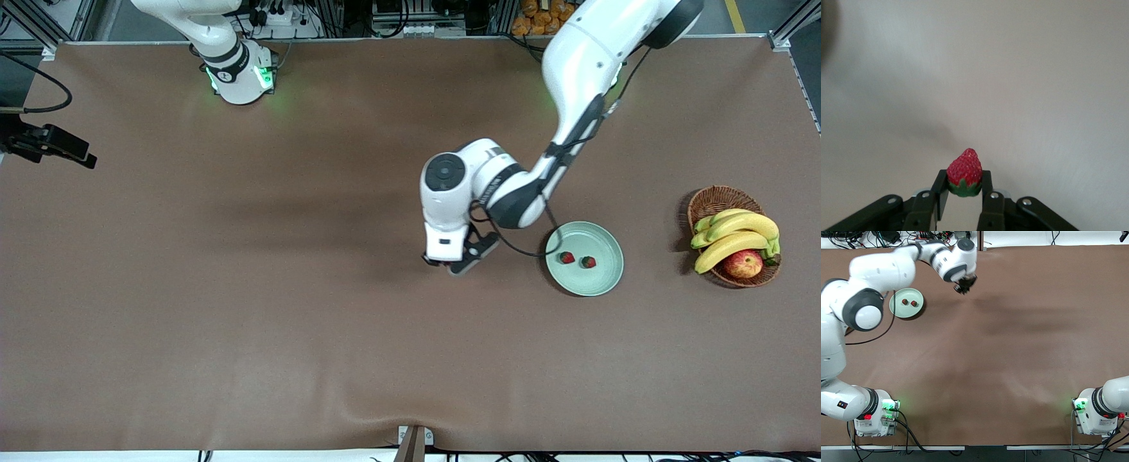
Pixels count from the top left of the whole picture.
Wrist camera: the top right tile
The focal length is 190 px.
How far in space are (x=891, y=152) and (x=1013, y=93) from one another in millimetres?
179

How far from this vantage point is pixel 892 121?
24.6cm

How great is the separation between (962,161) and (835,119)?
0.203 meters

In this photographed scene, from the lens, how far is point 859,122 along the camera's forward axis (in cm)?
24.6

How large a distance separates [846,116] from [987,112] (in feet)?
0.613

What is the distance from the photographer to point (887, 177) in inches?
9.73

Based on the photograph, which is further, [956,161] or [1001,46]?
[1001,46]

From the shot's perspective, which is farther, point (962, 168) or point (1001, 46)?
point (1001, 46)

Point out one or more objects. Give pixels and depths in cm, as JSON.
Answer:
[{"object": "single strawberry", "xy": [964, 172], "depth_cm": 14.0}]

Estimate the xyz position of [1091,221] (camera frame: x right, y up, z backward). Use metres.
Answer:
(0.156, -0.140, -0.251)

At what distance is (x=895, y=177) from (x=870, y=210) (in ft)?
0.512

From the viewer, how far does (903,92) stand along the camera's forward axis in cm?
24.6

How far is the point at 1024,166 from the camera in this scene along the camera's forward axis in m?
0.249

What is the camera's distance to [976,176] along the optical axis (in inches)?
5.58

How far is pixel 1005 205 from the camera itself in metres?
0.115

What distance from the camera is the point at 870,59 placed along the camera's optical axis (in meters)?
0.246

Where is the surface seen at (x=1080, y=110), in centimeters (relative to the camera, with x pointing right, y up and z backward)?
(13.9, 1.0, -24.8)
